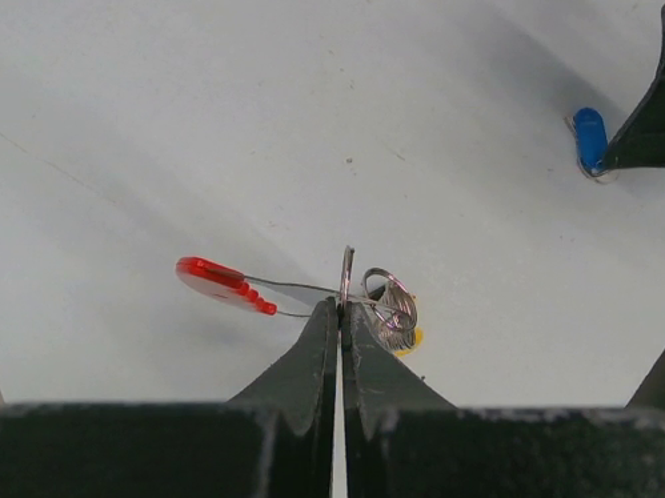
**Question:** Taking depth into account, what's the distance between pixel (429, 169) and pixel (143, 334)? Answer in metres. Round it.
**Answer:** 0.22 metres

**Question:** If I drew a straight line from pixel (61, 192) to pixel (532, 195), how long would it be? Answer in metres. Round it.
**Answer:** 0.33 metres

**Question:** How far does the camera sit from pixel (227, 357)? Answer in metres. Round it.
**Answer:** 0.33 metres

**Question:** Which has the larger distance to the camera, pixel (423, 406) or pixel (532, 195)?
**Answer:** Pixel (532, 195)

